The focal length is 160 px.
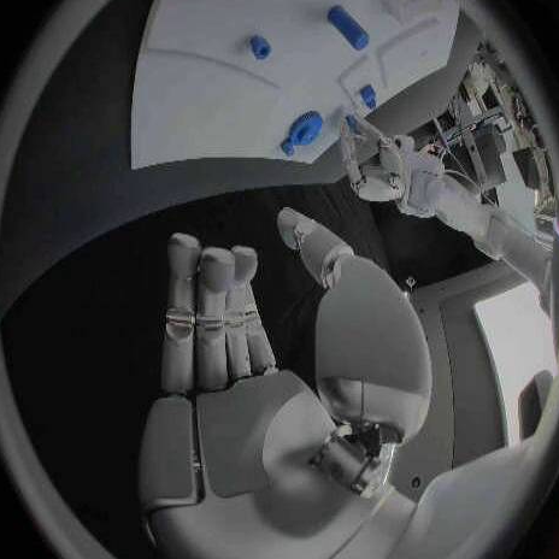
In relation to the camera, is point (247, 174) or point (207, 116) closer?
point (207, 116)

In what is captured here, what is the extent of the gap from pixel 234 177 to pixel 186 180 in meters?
0.100

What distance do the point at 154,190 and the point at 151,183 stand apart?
0.016 metres

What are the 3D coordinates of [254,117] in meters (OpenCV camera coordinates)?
(-0.031, -0.163, 0.163)

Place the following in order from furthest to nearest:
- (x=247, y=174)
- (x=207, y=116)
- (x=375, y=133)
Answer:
(x=247, y=174) > (x=375, y=133) > (x=207, y=116)

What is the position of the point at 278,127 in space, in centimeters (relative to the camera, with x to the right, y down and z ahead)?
(-0.1, -18.3, 20.1)

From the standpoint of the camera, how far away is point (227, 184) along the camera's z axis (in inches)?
11.31

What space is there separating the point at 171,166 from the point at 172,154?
0.026 metres

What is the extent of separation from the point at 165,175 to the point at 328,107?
10.16 inches

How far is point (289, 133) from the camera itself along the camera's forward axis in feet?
0.738

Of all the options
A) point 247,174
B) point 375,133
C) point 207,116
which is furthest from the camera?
point 247,174

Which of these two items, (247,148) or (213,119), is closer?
(213,119)

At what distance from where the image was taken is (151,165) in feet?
0.443

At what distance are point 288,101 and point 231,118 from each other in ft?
0.250

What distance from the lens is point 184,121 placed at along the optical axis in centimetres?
11.4

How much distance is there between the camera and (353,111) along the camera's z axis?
0.734ft

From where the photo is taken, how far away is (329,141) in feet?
1.018

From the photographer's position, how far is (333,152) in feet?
1.280

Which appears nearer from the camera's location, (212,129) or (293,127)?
(212,129)

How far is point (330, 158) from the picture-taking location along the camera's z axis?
0.425 metres

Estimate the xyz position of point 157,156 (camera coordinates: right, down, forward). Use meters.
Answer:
(-0.134, -0.108, 0.127)

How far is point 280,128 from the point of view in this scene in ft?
0.673

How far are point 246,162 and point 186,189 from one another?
0.109m
